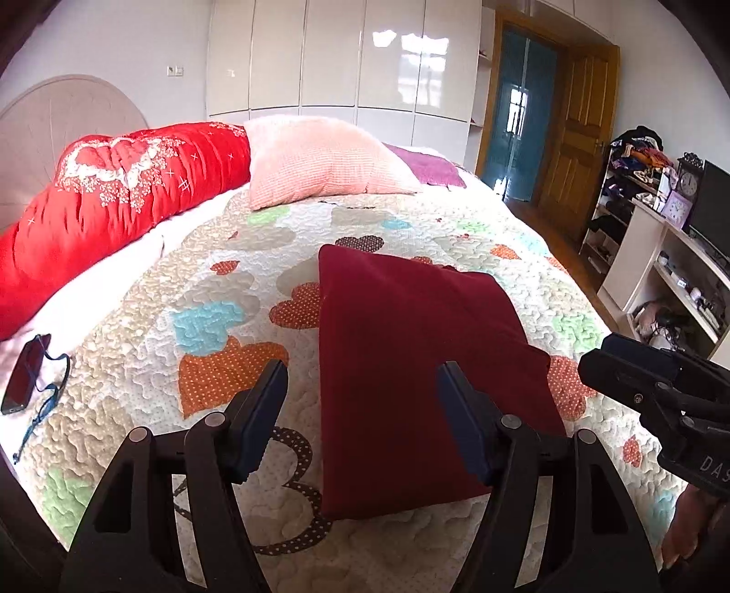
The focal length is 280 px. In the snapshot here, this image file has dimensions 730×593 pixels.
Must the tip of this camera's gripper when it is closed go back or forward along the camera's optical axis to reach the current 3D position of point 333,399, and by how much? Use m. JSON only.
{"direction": "forward", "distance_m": 0.051}

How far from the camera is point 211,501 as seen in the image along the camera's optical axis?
44 mm

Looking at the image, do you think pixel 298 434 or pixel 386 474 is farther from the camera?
pixel 298 434

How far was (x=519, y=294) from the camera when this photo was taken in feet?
1.213

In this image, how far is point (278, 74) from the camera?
156.1 centimetres

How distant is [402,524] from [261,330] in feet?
0.752

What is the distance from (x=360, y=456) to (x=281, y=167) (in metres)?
0.544

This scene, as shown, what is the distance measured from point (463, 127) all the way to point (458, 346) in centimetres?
217.2

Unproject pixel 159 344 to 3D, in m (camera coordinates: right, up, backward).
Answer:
(-0.225, -0.050, -0.253)

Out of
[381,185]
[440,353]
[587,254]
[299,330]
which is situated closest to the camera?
[440,353]

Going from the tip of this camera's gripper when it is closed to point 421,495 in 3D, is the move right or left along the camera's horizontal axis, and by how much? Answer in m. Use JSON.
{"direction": "right", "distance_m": 0.036}

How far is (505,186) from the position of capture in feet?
9.250

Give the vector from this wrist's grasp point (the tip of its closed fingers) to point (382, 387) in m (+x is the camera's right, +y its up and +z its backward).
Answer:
(0.015, -0.026, -0.056)

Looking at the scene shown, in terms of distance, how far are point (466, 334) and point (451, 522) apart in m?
0.152

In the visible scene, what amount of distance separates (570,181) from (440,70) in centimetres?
164.3

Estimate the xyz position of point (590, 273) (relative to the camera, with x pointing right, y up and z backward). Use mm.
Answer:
(1768, 199, -1641)

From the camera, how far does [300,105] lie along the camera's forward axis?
1.731 metres

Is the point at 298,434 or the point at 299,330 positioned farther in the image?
the point at 299,330

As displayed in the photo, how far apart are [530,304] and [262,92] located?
2302mm

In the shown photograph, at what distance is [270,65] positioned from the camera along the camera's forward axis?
1505 millimetres

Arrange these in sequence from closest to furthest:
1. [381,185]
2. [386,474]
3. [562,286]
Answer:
[386,474]
[562,286]
[381,185]

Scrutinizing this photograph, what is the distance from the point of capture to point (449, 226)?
53.7 centimetres

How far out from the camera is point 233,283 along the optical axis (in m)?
0.353

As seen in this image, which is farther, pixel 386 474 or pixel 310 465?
pixel 310 465

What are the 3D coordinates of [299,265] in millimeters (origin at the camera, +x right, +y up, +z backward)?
(-89, 49, -395)

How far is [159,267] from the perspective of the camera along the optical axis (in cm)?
36.0

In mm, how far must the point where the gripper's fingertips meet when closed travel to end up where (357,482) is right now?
73
